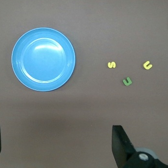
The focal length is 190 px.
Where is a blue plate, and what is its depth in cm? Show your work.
Pixel: (43, 59)
Edge pixels: (11, 59), (75, 59)
Span in the image = 75 - 11 = 64 px
Real span ≈ 19.8 cm
Distance = focal length · real span / span in the image = 190 · 19.8 / 64 = 58.8 cm
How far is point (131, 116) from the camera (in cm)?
61.5
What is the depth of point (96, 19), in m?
0.61
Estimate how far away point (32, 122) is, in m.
0.61
